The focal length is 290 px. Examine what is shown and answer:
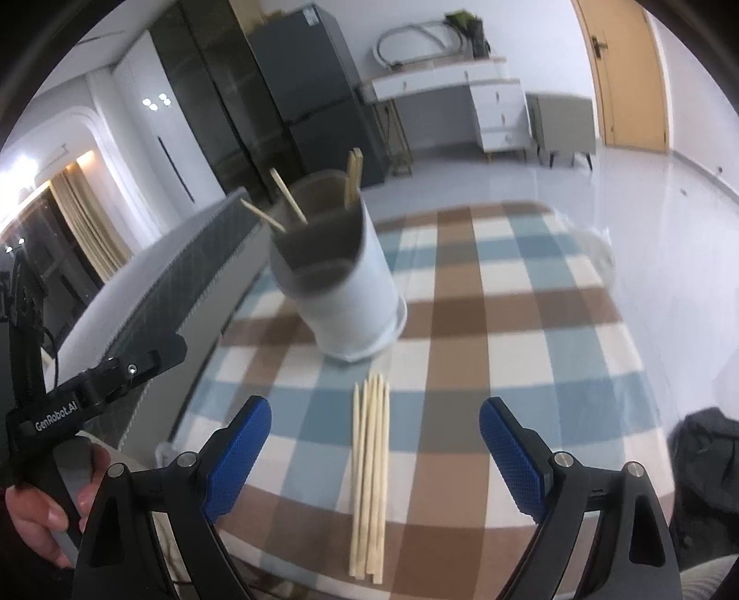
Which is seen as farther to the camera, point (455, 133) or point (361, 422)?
point (455, 133)

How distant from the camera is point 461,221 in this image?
0.46m

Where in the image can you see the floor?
(624, 208)

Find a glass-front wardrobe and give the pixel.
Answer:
(208,116)

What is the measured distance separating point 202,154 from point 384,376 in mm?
2431

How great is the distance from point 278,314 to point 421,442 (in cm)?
30.3

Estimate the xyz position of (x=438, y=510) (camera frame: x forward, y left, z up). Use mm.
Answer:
(182, -48, -147)

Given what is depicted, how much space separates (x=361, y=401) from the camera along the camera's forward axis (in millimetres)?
275

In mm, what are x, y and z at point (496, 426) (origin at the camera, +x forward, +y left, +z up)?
(92, -43, -38)

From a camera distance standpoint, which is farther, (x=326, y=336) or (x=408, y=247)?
(x=408, y=247)

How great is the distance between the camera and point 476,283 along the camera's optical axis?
0.34 m

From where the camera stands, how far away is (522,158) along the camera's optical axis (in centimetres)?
151.6

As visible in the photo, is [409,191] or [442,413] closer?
[442,413]

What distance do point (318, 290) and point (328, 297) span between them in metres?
0.03

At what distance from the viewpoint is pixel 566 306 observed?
0.27 metres

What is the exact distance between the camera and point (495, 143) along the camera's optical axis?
143.8 cm

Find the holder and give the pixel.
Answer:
(337, 282)

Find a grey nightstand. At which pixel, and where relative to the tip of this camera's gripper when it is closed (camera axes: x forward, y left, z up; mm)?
(561, 123), offset (930, -1047, 1158)

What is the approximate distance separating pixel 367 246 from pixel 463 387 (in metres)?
0.15

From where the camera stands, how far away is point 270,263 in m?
0.27

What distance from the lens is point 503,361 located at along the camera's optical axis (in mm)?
256
